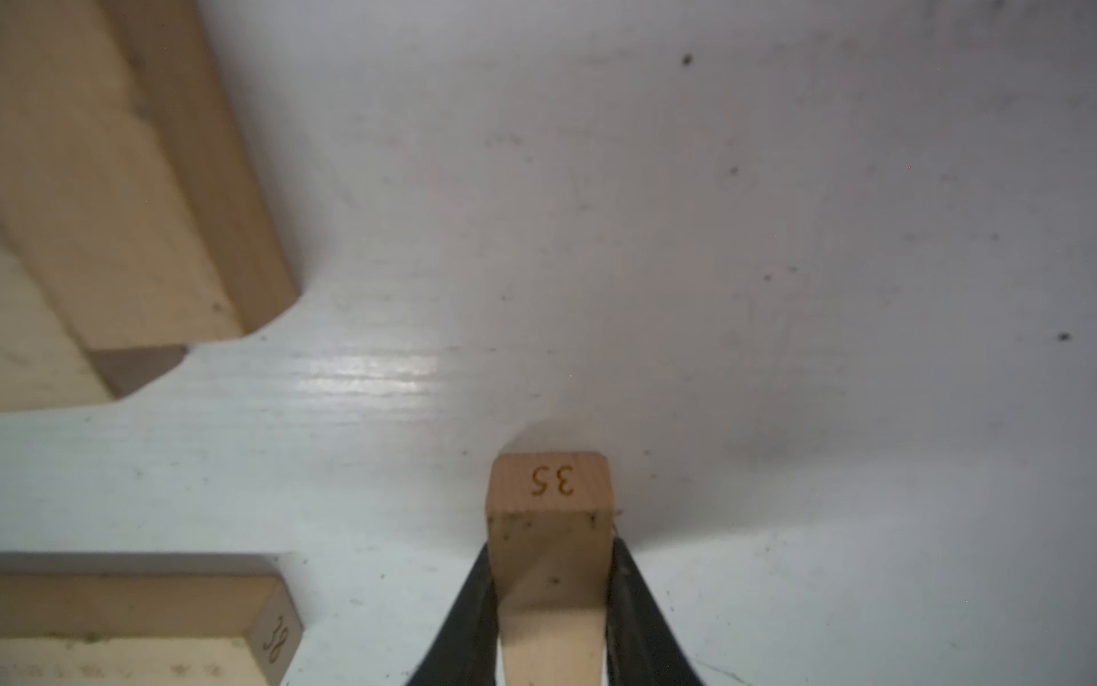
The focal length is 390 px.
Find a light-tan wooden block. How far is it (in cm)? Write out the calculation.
Pixel: (550, 491)
Edges: (491, 569), (609, 569)
Span in pixels = 609 - 491 = 118 px
Actual span ≈ 2.4 cm
Distance from the camera = focal length * actual span / span in pixels = 390 * 2.4 / 118 = 7.9 cm
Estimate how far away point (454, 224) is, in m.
0.06
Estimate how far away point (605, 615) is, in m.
0.08
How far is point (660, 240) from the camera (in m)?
0.07
